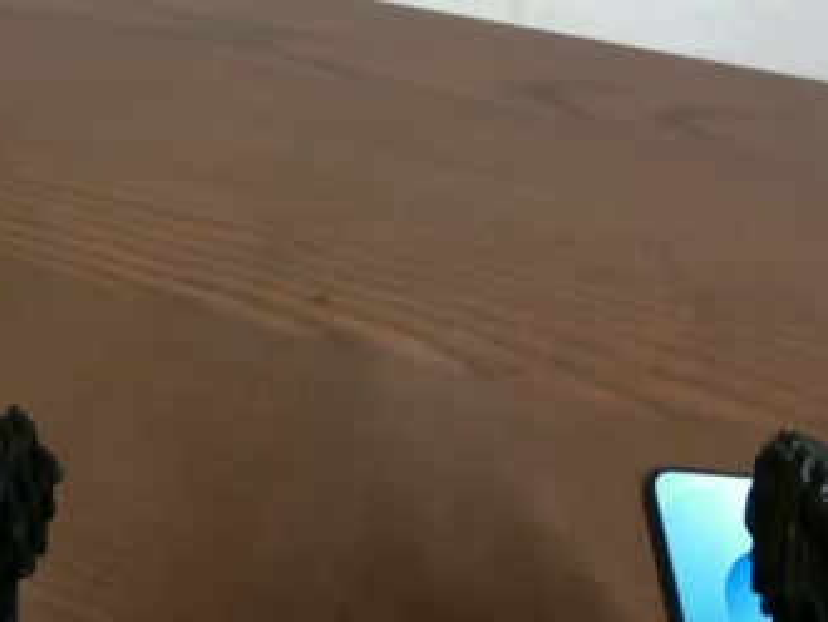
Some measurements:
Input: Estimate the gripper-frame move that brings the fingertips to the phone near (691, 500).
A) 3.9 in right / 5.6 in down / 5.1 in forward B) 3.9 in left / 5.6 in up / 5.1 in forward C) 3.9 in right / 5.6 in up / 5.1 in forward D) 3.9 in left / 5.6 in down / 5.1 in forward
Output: A
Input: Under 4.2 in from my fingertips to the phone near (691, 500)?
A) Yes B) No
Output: B
